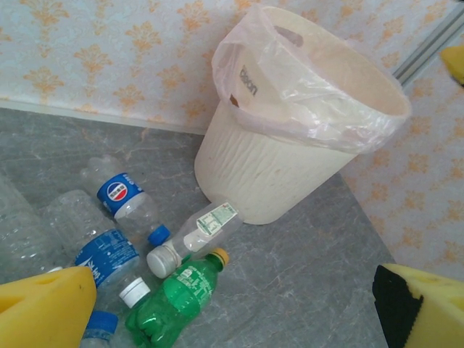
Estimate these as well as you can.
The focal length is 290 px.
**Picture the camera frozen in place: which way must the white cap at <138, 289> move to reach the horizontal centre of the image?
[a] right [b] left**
a

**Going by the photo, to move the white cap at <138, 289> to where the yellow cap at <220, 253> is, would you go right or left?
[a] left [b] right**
b

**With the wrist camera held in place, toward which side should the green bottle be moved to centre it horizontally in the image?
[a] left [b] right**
b

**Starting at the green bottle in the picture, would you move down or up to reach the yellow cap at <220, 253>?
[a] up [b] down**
a

